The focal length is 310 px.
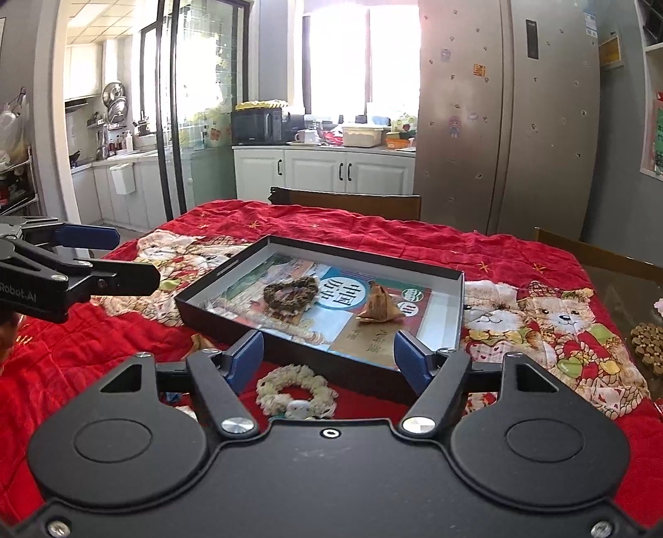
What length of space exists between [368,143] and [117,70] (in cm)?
344.6

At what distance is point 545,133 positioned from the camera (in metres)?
1.045

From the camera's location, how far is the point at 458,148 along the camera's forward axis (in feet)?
4.107

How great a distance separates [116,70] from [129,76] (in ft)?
0.785

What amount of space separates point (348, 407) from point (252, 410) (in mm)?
86

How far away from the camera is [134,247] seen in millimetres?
541

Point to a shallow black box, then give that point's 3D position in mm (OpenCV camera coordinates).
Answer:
(361, 253), at (46, -10, 455)

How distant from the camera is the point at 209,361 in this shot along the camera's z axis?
0.083 metres

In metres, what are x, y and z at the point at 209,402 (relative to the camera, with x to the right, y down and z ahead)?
(-0.028, 0.033, 0.062)

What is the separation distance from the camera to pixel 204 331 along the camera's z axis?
33.6 centimetres

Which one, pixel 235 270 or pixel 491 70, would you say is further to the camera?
pixel 491 70

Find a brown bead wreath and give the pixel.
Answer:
[290,296]

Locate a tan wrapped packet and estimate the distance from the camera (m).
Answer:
(378, 308), 0.345 m

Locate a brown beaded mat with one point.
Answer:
(648,336)

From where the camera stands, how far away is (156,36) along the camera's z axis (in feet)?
4.366

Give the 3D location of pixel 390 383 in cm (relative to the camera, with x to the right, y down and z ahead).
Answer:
(5.2, 10.6, 24.9)

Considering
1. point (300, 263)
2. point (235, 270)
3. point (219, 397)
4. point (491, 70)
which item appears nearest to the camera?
point (219, 397)

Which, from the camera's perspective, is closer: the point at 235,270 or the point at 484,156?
the point at 235,270

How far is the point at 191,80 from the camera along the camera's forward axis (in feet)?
5.659

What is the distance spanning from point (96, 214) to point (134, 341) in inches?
145.28

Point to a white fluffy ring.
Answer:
(295, 390)

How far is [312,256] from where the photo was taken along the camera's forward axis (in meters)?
0.487
